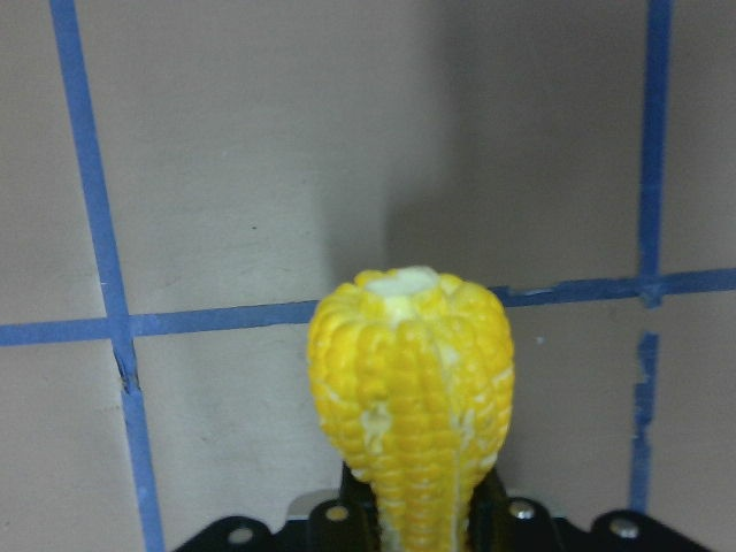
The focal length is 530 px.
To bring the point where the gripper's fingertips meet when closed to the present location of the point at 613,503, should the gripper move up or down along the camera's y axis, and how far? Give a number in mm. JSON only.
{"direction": "down", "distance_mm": 61}

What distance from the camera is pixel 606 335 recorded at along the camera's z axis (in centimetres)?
25.8

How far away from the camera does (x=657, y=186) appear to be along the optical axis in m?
0.243

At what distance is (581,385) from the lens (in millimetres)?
263

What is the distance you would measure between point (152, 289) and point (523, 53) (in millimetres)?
201

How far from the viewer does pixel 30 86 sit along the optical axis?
9.19 inches

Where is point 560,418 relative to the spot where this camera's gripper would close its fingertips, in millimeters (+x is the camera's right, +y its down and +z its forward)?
(82, 13, 106)

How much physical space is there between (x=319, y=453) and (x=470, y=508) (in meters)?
0.144

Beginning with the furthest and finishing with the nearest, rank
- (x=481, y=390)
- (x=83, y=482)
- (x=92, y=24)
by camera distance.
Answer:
(x=83, y=482) > (x=92, y=24) > (x=481, y=390)

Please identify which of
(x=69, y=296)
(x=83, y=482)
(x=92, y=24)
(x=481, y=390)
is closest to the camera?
(x=481, y=390)

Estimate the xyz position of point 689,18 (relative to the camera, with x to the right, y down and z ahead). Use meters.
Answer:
(0.137, -0.111, 0.229)

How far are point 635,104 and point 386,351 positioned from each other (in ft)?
0.588

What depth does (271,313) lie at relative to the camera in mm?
255

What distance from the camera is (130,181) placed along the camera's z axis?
242mm

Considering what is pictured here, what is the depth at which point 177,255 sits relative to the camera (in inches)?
9.82

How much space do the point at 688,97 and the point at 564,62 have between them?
0.191 ft

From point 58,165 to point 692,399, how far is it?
32.4 centimetres

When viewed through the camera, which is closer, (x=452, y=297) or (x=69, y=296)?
(x=452, y=297)

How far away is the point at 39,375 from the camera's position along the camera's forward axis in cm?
26.1

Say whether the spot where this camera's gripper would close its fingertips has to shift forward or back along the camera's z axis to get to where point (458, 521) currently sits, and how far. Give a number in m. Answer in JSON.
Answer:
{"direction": "back", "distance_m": 0.020}

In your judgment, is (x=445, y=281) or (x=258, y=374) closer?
(x=445, y=281)

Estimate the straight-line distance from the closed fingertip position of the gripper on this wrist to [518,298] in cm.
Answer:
11.9

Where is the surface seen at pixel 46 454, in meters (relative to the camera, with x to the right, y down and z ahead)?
(-0.166, 0.092, 0.270)

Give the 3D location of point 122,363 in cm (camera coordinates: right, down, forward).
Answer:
(-12.3, 4.4, 26.0)

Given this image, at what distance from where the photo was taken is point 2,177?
241 millimetres

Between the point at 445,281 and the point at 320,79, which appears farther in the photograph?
the point at 320,79

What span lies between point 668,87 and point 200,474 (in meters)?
0.289
